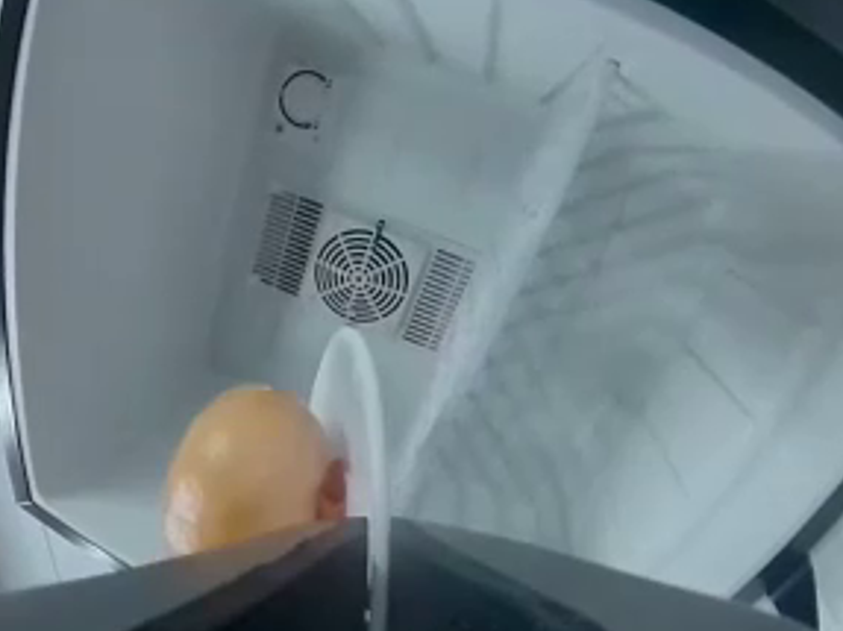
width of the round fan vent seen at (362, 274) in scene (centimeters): 8
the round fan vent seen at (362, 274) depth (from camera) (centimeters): 37
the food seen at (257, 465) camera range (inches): 5
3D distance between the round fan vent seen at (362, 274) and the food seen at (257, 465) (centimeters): 24
